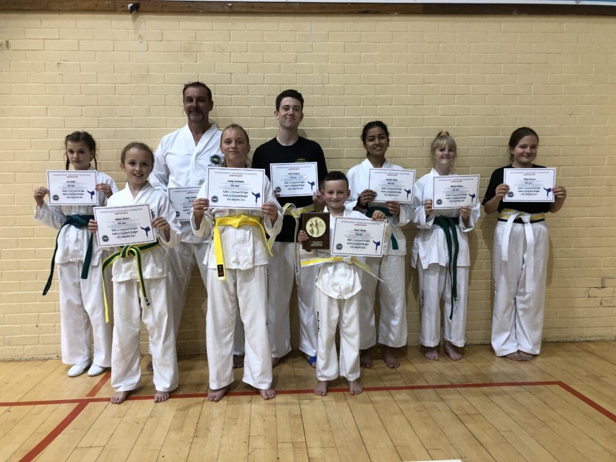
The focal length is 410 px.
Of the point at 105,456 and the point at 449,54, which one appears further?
the point at 449,54

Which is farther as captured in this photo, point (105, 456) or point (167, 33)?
point (167, 33)

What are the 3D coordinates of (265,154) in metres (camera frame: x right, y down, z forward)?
(-0.32, -0.59, 3.13)

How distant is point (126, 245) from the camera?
260cm

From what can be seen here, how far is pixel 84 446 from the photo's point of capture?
2.25 m

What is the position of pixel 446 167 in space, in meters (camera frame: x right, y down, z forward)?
(1.10, -0.51, 3.27)

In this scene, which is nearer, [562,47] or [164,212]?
[164,212]

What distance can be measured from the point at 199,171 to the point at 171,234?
2.24ft

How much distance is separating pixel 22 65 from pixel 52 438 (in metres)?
2.82

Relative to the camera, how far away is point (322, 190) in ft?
9.75

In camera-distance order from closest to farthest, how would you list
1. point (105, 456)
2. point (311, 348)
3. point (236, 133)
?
point (105, 456) < point (236, 133) < point (311, 348)

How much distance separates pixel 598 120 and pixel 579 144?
270mm

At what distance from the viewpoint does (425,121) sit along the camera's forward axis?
3.57 m

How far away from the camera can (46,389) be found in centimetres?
295

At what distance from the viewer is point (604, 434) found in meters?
2.33

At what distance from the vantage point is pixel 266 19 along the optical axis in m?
3.39

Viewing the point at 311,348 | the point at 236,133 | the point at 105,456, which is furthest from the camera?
the point at 311,348

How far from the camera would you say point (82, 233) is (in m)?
3.02

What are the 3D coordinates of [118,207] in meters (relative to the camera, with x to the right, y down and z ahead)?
(-1.17, -0.15, 2.53)

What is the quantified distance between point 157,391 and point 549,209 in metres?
3.28

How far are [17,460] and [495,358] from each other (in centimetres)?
334

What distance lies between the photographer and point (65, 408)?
8.77 feet

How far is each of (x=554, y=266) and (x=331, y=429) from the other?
2688 mm
